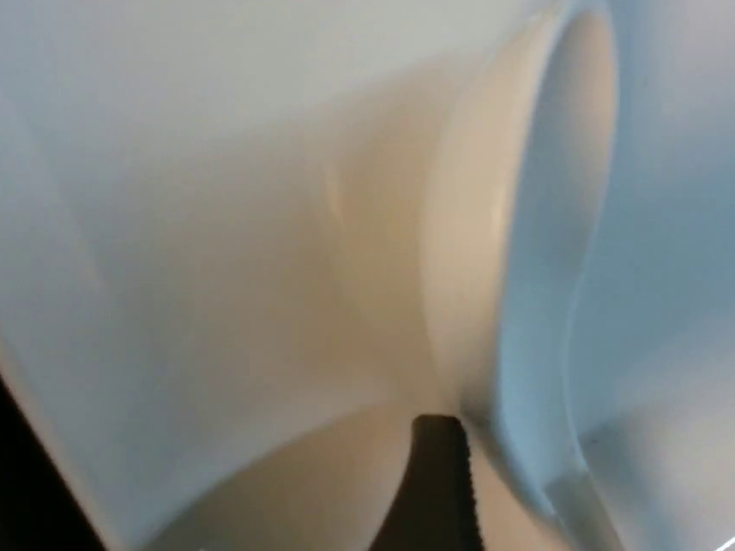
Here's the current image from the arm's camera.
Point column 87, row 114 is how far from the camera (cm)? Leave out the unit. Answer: 10.0
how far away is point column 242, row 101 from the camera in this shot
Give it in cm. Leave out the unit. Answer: 10.6
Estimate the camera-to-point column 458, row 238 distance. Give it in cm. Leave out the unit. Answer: 12.4
